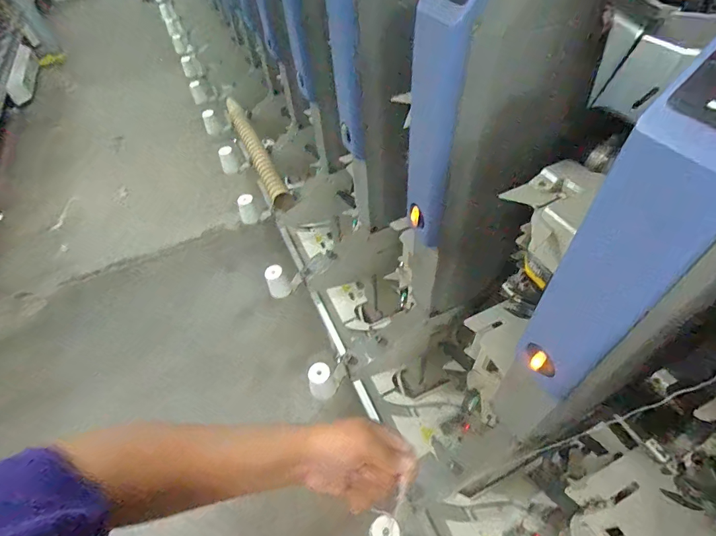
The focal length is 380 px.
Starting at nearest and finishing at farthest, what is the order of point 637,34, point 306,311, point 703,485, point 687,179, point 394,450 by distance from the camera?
point 687,179, point 394,450, point 637,34, point 703,485, point 306,311

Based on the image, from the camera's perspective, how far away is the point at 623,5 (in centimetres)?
40.5

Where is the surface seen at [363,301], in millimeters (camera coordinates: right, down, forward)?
(23, 140, 1562)

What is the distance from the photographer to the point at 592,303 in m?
0.410

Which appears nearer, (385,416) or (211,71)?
(385,416)

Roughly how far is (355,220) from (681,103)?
3.212ft

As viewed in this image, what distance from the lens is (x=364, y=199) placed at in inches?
41.06

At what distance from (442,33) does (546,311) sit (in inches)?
14.14

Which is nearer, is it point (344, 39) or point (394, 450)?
point (394, 450)

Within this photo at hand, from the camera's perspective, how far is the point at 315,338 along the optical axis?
5.583 feet

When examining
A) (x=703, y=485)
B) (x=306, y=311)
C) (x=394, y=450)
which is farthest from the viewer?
(x=306, y=311)

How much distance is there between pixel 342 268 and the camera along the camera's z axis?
1.181m

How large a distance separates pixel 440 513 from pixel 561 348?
0.854 meters

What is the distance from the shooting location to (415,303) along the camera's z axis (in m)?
0.960

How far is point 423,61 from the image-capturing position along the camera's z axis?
0.505 meters

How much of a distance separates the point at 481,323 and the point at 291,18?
85.3cm

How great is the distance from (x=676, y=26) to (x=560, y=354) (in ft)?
1.204

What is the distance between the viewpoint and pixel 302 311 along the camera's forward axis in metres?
1.720

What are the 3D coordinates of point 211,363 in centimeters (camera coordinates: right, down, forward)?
(-68.0, 44.1, 176.1)

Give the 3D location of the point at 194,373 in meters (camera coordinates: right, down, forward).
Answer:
(-0.756, 0.490, 1.759)

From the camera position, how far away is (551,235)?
1.601 ft

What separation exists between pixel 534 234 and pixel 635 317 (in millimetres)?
156

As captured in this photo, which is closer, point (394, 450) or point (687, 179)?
point (687, 179)
